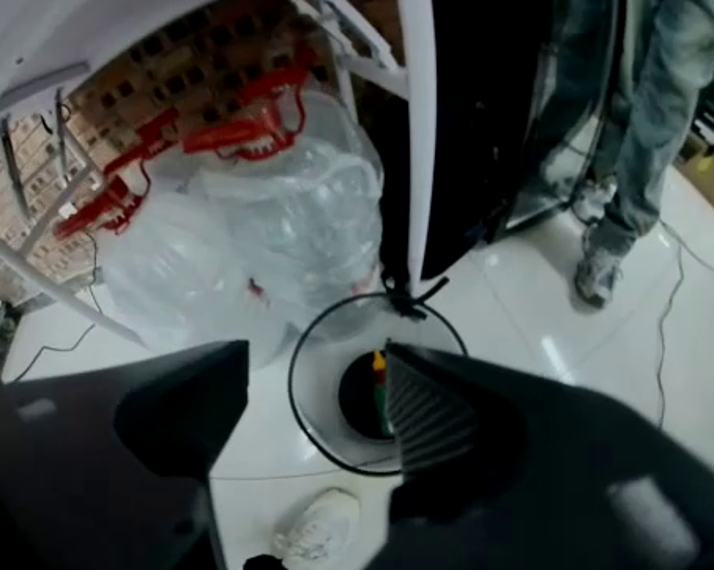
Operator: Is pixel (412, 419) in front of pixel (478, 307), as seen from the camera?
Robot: Yes
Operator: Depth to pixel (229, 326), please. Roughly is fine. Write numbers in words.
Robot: Forty centimetres
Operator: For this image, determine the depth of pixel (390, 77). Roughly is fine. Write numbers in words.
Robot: Twenty-three centimetres
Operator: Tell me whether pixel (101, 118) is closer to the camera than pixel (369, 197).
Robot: No
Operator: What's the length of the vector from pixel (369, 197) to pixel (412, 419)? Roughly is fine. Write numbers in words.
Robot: Twenty-four centimetres
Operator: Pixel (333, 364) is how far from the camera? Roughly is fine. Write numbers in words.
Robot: Fifty-two centimetres
